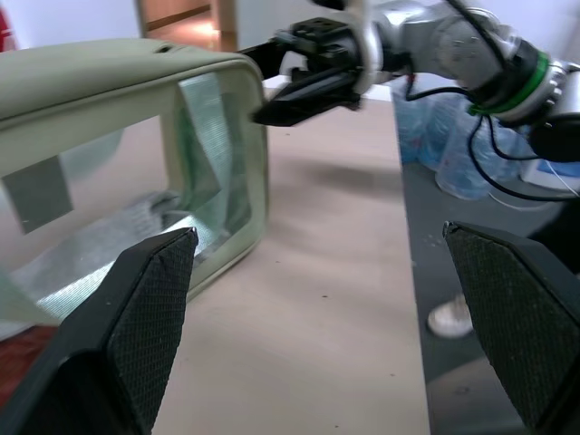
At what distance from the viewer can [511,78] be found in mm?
299

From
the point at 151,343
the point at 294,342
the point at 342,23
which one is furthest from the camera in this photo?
the point at 342,23

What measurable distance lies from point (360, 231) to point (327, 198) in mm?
58

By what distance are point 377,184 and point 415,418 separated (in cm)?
24.7

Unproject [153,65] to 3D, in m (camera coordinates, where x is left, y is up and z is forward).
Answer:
(0.071, 0.080, 0.184)

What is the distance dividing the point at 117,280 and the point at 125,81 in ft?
0.461

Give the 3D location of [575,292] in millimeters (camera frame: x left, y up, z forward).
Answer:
(-50, -13, 62)

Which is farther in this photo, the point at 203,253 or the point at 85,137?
the point at 203,253

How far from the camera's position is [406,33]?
0.295 meters

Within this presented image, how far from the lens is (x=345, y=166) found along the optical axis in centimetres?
42.0

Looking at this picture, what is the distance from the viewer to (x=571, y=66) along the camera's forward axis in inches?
12.25

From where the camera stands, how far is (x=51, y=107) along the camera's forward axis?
0.152 metres

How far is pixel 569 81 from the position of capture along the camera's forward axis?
1.004 feet

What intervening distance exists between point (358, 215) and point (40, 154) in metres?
0.259

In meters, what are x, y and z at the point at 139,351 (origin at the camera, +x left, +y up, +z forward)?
(0.028, -0.024, 0.064)

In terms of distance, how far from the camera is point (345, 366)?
0.714 feet

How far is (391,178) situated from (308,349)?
0.242 metres

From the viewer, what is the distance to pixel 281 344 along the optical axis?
8.95 inches

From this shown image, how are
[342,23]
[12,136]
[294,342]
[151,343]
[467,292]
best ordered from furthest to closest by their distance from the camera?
[342,23] → [294,342] → [12,136] → [467,292] → [151,343]

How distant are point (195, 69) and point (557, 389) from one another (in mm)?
208

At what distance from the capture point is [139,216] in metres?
0.243

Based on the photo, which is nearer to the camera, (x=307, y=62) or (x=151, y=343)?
(x=151, y=343)

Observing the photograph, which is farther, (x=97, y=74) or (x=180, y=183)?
(x=180, y=183)
